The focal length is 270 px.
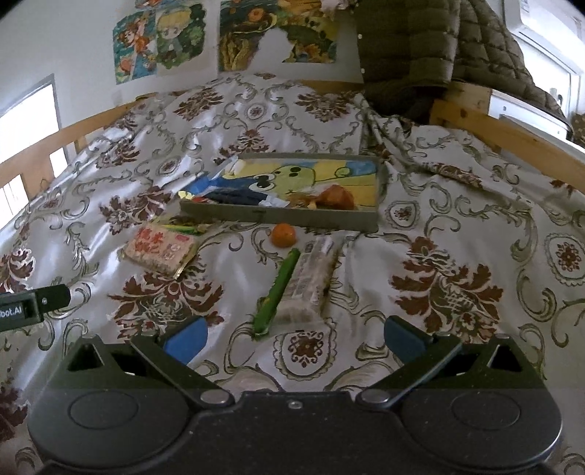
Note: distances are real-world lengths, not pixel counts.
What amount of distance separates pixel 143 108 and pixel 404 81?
0.992 m

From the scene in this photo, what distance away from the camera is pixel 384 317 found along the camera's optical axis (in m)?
0.278

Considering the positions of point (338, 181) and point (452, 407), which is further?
point (338, 181)

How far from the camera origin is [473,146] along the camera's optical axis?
18.57 inches

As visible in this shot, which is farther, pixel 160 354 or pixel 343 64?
pixel 343 64

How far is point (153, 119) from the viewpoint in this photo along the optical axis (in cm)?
71.9

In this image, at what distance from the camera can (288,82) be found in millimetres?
824

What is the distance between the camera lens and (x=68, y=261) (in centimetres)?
32.9

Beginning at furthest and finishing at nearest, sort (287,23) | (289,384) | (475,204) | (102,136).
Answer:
(287,23)
(102,136)
(475,204)
(289,384)

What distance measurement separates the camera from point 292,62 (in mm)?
1029

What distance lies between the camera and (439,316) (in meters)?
0.280

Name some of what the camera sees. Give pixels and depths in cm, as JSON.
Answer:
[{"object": "green stick pack", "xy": [278, 290], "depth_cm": 32.4}, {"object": "tray", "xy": [278, 217], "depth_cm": 43.7}, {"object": "bedspread", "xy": [457, 226], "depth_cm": 37.7}]

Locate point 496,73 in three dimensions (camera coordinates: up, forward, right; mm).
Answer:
(556, 532, 624)

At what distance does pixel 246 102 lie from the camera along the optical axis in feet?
2.446

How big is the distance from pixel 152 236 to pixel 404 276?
1.206 feet

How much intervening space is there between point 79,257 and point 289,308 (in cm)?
34.8

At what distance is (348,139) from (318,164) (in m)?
0.156

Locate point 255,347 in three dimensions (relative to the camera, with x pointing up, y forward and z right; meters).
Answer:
(-0.099, 0.272, -0.042)
